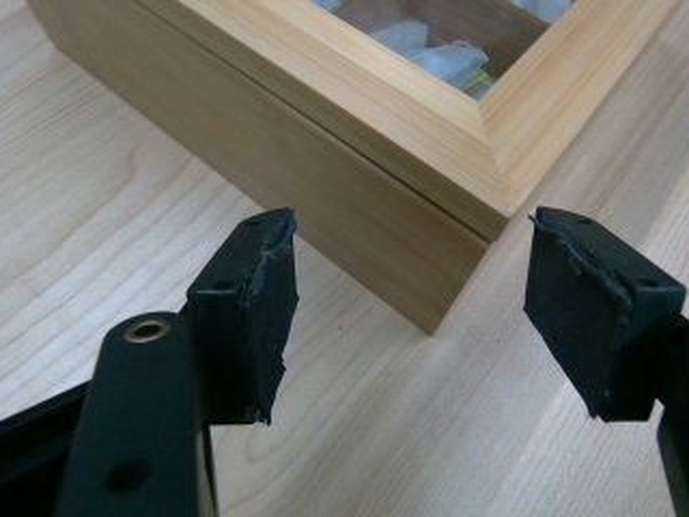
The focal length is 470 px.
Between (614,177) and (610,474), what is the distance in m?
0.13

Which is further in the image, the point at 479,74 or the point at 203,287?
the point at 479,74

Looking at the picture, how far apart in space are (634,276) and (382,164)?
2.54 inches

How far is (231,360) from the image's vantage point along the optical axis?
0.08m

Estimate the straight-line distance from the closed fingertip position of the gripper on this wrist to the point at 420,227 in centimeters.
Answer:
1.8

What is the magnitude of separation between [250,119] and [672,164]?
7.81 inches

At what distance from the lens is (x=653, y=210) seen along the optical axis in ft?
0.66

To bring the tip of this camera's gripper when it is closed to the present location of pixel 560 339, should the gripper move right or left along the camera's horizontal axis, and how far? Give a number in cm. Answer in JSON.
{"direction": "right", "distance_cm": 2.4}

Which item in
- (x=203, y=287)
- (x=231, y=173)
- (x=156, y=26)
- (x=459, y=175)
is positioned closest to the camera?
(x=203, y=287)

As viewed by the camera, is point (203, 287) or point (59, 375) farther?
point (59, 375)

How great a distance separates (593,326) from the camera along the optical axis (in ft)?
0.26

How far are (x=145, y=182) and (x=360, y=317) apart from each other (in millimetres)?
109

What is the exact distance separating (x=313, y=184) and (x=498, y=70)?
7.8cm

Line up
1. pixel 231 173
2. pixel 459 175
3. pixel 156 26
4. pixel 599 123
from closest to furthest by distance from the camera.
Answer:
1. pixel 459 175
2. pixel 156 26
3. pixel 231 173
4. pixel 599 123

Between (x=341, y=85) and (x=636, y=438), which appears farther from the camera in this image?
(x=636, y=438)

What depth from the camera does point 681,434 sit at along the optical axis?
0.215 ft

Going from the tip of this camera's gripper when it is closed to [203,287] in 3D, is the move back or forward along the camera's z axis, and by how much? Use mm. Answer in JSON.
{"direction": "back", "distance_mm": 33}

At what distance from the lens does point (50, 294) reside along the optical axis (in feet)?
0.59

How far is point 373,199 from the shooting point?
0.429 feet

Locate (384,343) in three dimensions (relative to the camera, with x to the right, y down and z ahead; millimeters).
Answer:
(15, 32, 173)

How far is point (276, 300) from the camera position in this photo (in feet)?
0.30

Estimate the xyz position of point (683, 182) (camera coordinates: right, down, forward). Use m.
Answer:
(0.161, -0.036, 0.209)

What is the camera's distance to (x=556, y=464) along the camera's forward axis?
155mm

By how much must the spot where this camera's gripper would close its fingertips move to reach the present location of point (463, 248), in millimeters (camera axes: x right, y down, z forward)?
(12, -5, 7)

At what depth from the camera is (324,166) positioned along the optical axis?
5.43 inches

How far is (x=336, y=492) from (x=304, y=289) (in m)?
0.07

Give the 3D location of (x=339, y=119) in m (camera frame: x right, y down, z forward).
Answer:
(-0.001, -0.035, 0.117)
